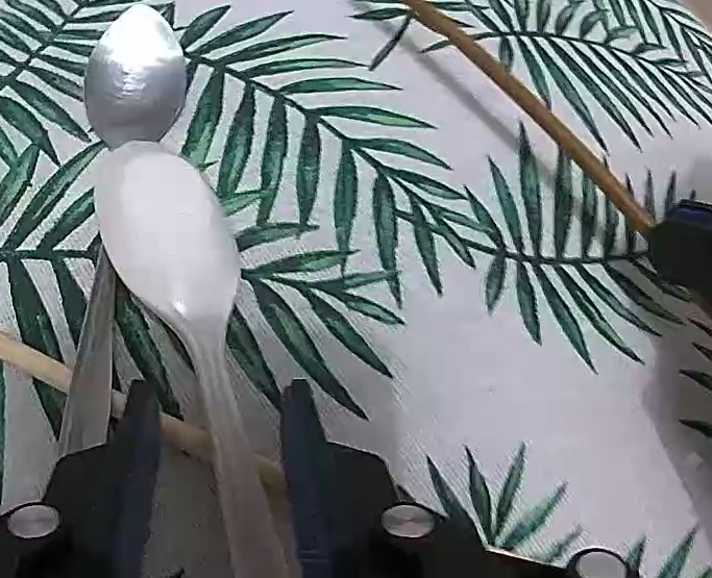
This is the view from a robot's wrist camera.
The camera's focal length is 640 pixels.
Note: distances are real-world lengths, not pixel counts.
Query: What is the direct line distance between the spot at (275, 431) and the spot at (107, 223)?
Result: 6.1 centimeters.
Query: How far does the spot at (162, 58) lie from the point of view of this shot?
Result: 15.8 centimeters.
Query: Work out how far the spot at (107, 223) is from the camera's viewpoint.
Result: 13.8 centimeters.
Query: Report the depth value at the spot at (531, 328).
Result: 16.8 centimeters.
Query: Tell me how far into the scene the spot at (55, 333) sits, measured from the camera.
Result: 13.4 centimeters.
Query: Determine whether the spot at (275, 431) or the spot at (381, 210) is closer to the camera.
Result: The spot at (275, 431).
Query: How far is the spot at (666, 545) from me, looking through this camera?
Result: 14.9 centimeters.
